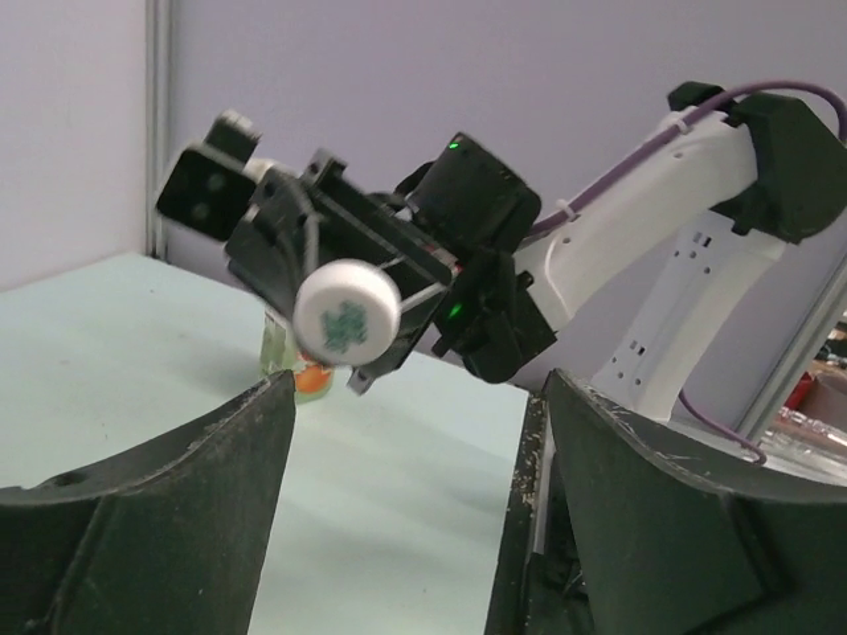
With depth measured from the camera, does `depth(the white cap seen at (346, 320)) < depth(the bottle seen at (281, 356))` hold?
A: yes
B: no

A

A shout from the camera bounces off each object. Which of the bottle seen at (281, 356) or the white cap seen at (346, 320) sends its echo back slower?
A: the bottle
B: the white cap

A

